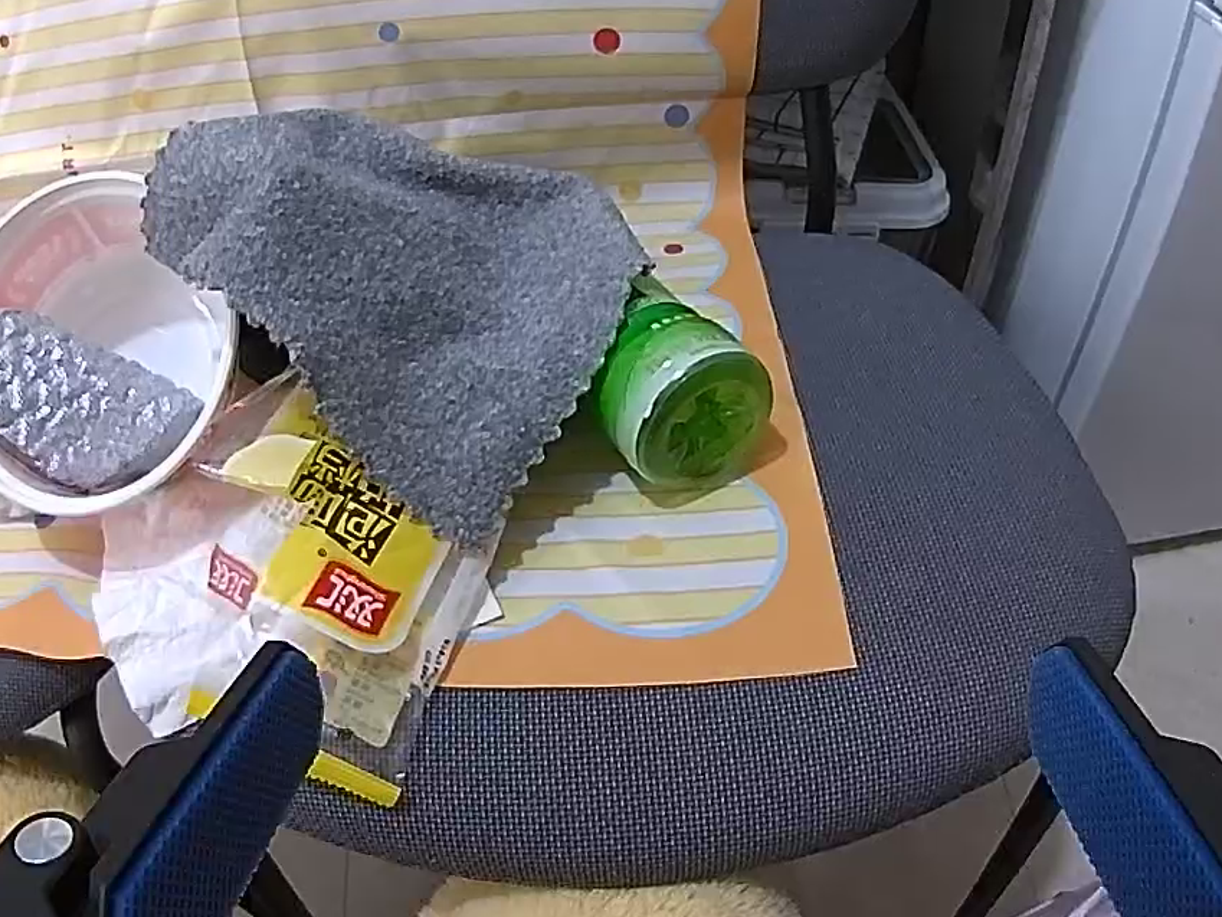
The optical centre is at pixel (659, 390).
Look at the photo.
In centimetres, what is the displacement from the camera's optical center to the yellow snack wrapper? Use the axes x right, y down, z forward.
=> (-11.4, 5.5, 29.4)
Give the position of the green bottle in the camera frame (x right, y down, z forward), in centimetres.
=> (0.6, -0.3, 34.3)
